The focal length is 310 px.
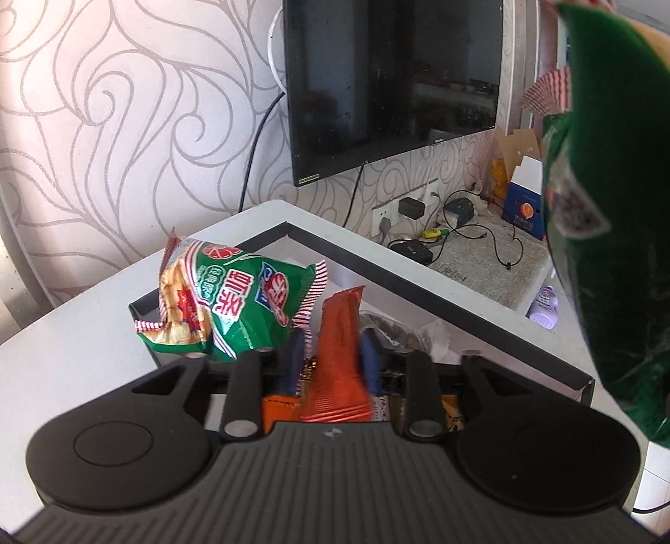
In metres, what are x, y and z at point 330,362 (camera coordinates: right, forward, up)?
(-0.002, 0.128, -0.042)

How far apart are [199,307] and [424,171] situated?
0.875 meters

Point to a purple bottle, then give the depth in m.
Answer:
(542,307), 1.264 m

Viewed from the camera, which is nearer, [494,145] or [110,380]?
[110,380]

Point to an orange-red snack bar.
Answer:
(344,310)

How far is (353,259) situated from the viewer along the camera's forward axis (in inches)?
10.14

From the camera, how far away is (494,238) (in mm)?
1012

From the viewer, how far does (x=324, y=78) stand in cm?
43.4

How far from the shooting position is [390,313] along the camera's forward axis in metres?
0.247

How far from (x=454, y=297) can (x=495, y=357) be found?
8.6 centimetres

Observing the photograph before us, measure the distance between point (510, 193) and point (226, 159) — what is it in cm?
103.9

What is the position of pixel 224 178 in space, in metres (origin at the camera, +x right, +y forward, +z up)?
(-0.184, 0.487, 0.144)

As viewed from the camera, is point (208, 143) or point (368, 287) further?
point (208, 143)

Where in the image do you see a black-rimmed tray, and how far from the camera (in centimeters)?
(481, 323), 19.1 centimeters

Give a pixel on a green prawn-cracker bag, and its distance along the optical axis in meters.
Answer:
[235,301], 0.170 meters

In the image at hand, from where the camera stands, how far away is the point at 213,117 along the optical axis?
0.425 metres

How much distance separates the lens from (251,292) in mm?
177

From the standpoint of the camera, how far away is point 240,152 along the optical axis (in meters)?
0.486

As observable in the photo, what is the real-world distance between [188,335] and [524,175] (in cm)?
119.9

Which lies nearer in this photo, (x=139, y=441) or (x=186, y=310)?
(x=139, y=441)

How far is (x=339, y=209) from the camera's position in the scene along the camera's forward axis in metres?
0.717
